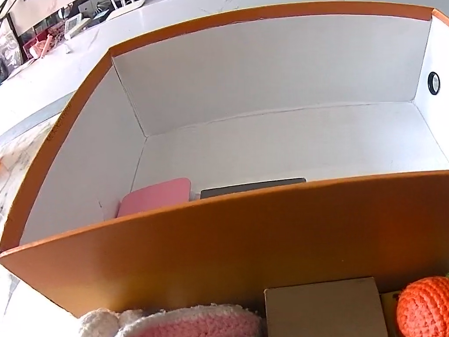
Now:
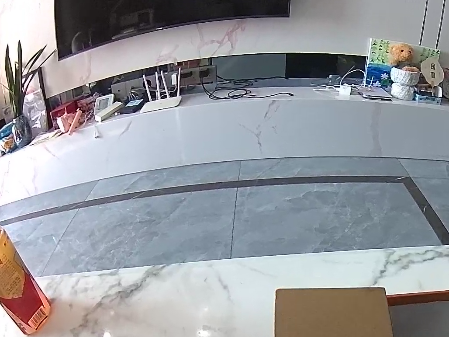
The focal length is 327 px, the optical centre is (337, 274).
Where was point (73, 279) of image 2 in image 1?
[19, 137]
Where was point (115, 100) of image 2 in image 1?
[83, 17]
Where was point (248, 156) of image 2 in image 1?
hidden
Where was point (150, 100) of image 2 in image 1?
[116, 8]
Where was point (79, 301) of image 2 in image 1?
[19, 148]
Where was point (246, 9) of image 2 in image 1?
out of view
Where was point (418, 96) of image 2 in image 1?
out of view
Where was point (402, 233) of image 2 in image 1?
hidden
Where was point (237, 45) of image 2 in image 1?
out of view
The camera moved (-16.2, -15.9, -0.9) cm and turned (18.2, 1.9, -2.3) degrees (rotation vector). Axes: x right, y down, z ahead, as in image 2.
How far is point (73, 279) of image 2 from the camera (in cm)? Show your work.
Same point in image 1: (19, 137)
Lens distortion: too large to triangulate
Depth by eye ≈ 36.4 cm
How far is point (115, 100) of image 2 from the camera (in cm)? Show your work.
Same point in image 1: (83, 17)
Lens distortion: too large to triangulate
Depth by eye ≈ 122.6 cm
